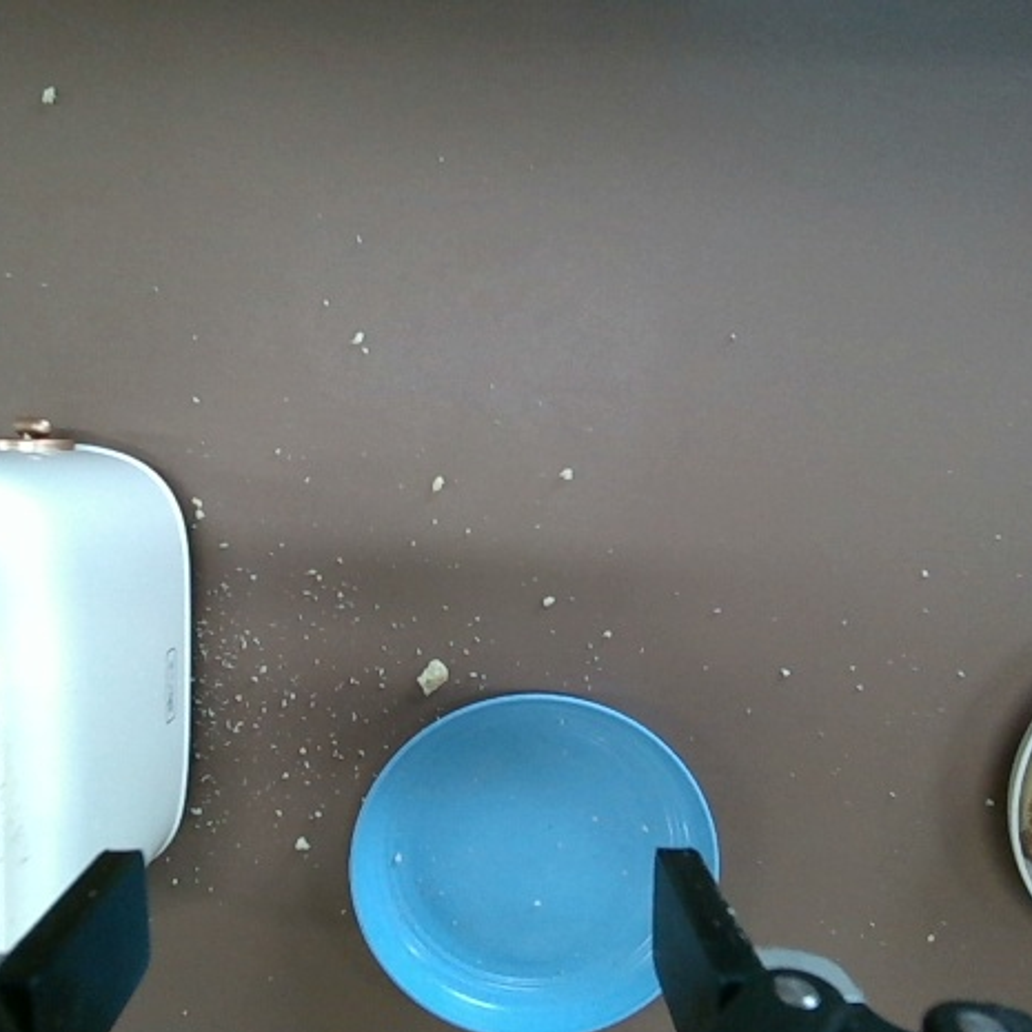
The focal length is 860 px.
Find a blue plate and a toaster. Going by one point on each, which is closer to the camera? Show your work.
Blue plate: pixel (507, 837), depth ~ 47.5 cm
Toaster: pixel (3, 582), depth ~ 30.2 cm
Comparison: 30.2 < 47.5
Closer: toaster
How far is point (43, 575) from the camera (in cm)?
31.1
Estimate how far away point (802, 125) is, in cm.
43.3
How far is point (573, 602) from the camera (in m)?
0.464
